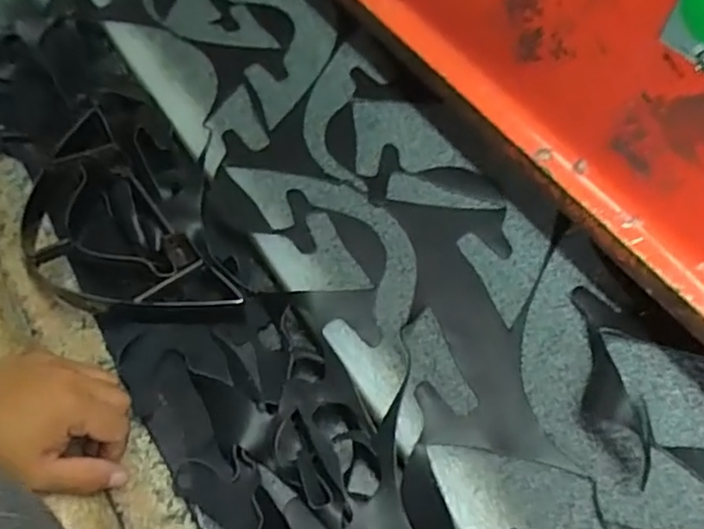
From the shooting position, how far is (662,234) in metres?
0.432

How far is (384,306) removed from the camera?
0.495 meters

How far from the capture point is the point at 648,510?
413mm

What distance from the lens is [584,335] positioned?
0.478 meters

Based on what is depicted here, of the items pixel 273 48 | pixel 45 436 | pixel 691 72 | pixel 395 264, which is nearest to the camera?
pixel 691 72

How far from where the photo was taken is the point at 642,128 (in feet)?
1.346

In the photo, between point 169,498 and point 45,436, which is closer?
point 45,436

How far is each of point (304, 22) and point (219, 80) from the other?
4.46 inches

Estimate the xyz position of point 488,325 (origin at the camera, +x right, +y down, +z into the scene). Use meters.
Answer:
(0.104, 0.047, 0.486)

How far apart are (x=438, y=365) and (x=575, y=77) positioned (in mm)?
223

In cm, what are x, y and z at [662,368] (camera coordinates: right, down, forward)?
(22.5, 7.6, 46.2)

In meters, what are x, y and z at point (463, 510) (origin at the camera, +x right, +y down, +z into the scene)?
(0.074, 0.162, 0.420)

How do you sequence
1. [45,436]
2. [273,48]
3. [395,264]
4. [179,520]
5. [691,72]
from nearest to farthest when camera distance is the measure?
[691,72]
[45,436]
[179,520]
[395,264]
[273,48]

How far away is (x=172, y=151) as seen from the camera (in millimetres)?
580

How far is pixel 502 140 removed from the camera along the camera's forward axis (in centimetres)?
49.5

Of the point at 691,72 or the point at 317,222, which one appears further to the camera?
the point at 317,222

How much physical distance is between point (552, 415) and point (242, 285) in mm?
261

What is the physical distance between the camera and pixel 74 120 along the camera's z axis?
0.598 meters

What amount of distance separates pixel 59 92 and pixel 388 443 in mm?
461

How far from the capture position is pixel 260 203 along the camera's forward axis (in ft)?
1.783

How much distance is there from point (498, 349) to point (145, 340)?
0.881ft

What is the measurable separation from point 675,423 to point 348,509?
0.233 metres
